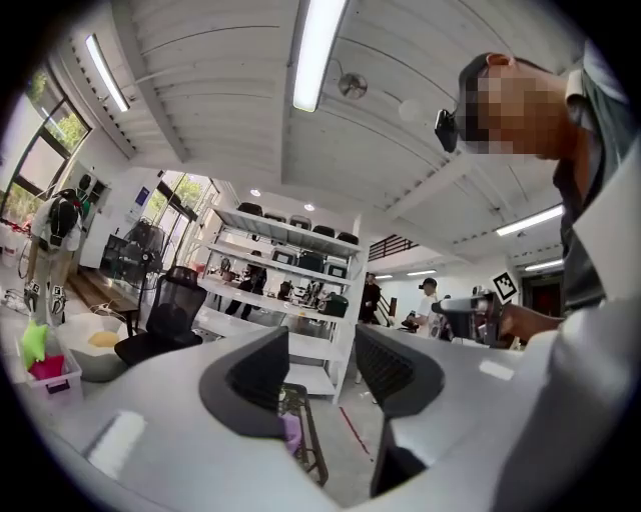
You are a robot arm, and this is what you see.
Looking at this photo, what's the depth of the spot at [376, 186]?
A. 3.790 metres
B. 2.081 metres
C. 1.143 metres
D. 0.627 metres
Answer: B
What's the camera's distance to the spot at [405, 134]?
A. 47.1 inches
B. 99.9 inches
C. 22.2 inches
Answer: A
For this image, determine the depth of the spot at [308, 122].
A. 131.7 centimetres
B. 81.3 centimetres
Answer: A
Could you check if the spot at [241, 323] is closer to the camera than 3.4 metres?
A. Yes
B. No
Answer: A
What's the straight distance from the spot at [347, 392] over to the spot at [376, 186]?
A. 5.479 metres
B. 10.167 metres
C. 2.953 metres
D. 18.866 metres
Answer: C
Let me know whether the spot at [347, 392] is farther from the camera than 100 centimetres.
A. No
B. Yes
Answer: B
